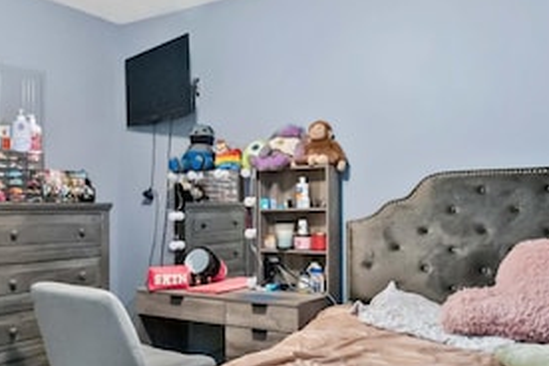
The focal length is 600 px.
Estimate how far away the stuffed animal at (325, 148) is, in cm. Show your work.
Edge pixels: (321, 119), (321, 165)
True size ≈ 24.5 cm
Size in pixels = 165 − 119 = 46 px
Depth = focal length × true size / size in pixels = 600 × 24.5 / 46 = 319.6 cm
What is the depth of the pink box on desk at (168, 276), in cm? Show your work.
Edge pixels: (146, 279), (191, 277)
True size ≈ 25.7 cm
Size in pixels = √((191 − 146)² + (279 − 277)²) = 45 px
Depth = focal length × true size / size in pixels = 600 × 25.7 / 45 = 342.7 cm
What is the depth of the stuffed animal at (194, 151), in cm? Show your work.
Edge pixels: (198, 124), (198, 172)
True size ≈ 28.9 cm
Size in pixels = 172 − 124 = 48 px
Depth = focal length × true size / size in pixels = 600 × 28.9 / 48 = 361.2 cm
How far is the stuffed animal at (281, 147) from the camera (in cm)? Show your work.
Edge pixels: (256, 170), (302, 128)
True size ≈ 34.3 cm
Size in pixels = √((302 − 256)² + (170 − 128)²) = 62 px
Depth = focal length × true size / size in pixels = 600 × 34.3 / 62 = 331.9 cm
